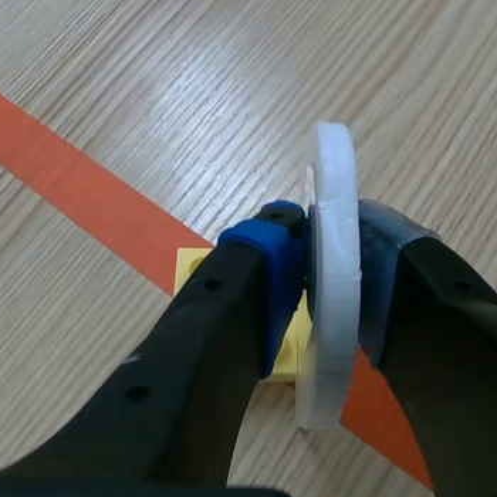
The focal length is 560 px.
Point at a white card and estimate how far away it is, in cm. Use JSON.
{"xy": [331, 264], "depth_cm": 9.1}
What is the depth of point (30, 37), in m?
0.214
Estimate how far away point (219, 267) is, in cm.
9.4
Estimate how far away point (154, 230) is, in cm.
17.6
